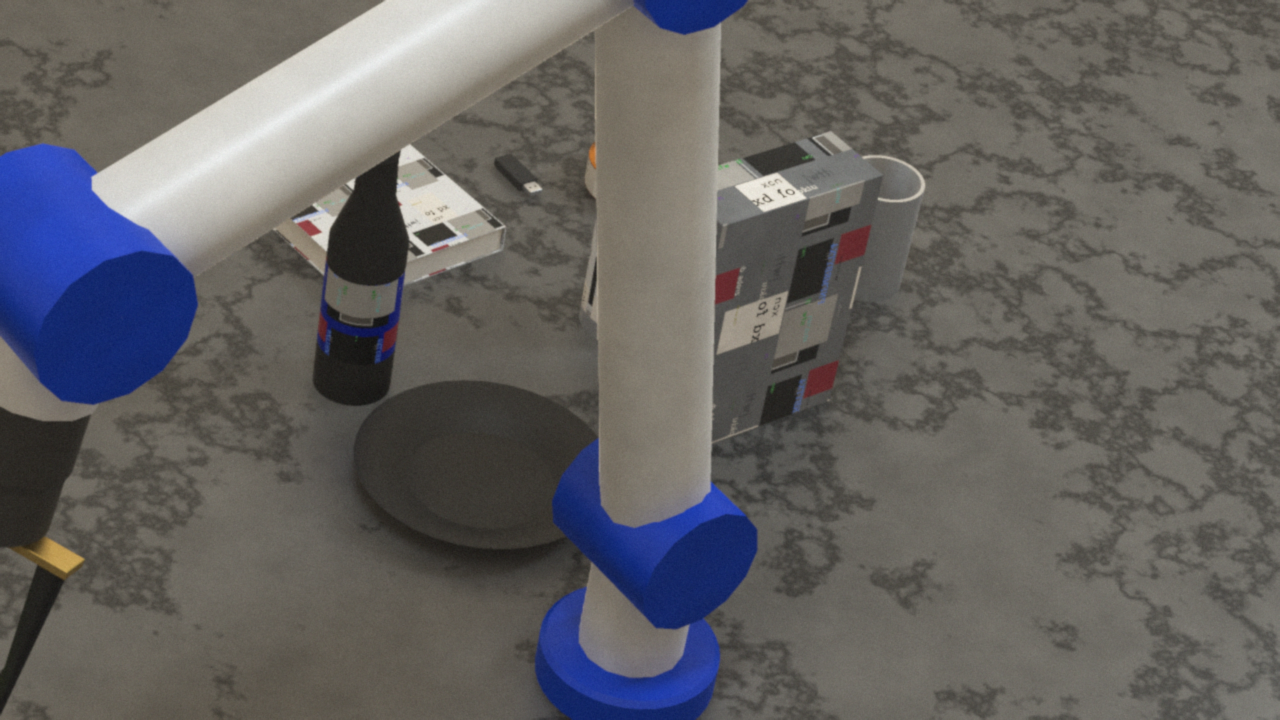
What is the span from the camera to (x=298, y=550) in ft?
7.67

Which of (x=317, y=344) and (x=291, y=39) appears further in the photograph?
(x=291, y=39)

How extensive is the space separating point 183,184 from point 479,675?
0.65 meters

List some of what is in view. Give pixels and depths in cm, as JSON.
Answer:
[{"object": "plate", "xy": [470, 461], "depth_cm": 243.9}, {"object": "bottle", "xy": [362, 291], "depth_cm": 240.9}]

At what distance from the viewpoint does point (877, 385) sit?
102.22 inches

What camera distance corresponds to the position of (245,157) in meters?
1.72

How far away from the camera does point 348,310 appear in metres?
2.42

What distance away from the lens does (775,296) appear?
244.4cm

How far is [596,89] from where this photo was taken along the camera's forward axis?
1923 mm

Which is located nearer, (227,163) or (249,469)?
(227,163)

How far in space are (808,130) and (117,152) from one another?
61.0 cm

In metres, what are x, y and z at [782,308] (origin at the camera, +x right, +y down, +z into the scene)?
(0.108, -0.039, 2.458)

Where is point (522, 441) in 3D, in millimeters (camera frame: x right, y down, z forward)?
(-89, 62, 2465)

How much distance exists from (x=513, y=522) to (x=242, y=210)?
27.76 inches

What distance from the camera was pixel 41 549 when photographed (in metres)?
1.79

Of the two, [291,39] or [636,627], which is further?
[291,39]

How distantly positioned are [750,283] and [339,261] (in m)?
0.30

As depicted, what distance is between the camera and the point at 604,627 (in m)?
2.22
